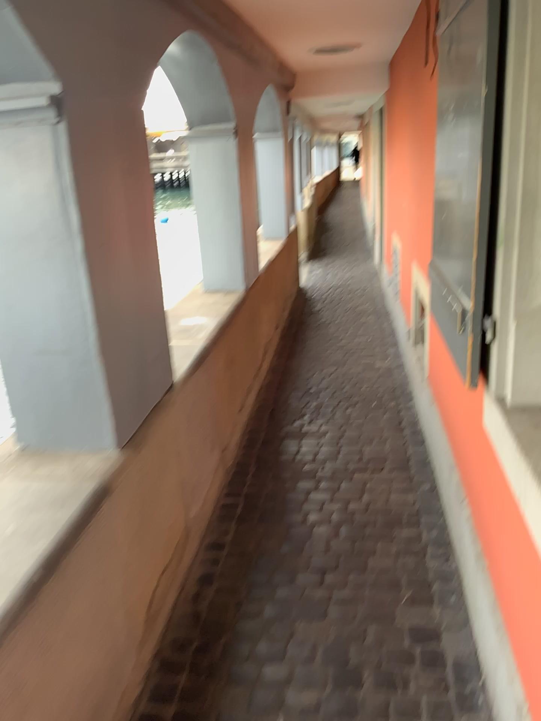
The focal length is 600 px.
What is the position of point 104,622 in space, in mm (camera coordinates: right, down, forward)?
(-409, 669, 1492)

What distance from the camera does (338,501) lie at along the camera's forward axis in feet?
8.71

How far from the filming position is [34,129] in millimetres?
1465

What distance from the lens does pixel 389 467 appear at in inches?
114

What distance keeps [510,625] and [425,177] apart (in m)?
3.15

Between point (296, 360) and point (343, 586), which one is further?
point (296, 360)

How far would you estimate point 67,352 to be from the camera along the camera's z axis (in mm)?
1671

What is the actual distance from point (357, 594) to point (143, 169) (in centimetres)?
161

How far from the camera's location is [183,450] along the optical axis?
7.18ft

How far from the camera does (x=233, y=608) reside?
6.76ft

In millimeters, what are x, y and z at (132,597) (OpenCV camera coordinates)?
(-383, 685, 1686)

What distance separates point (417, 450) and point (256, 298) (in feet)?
5.41

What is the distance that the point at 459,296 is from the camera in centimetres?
203

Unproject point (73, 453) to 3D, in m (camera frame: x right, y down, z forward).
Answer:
(-0.57, 0.29, 1.74)

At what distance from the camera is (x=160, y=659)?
1857mm

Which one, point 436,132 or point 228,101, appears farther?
point 228,101

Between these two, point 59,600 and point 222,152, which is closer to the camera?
point 59,600

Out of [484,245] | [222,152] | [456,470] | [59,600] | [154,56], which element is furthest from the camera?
[222,152]

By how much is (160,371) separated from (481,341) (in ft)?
3.38

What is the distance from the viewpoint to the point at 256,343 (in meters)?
3.84

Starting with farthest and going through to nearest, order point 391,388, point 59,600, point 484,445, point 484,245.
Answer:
point 391,388, point 484,445, point 484,245, point 59,600

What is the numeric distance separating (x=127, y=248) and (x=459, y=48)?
1140 mm

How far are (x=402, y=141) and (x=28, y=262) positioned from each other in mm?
3392
